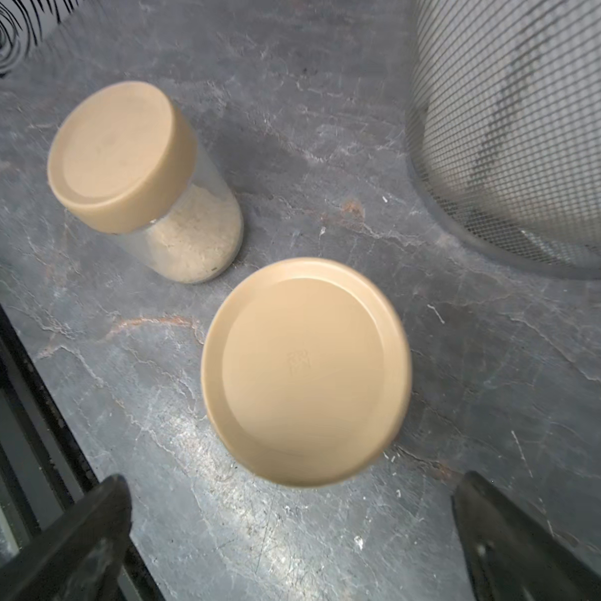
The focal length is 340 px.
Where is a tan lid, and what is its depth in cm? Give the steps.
Position in the image: (121, 161)
Edges: (76, 216), (168, 98)
Size in pixels = √((168 − 76)² + (216 − 98)²) = 150 px
True size ≈ 7.8 cm
Distance from the camera = focal length × true size / size in pixels = 340 × 7.8 / 150 = 17.7 cm
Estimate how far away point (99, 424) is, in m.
0.261
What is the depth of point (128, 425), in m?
0.255
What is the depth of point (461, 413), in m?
0.209
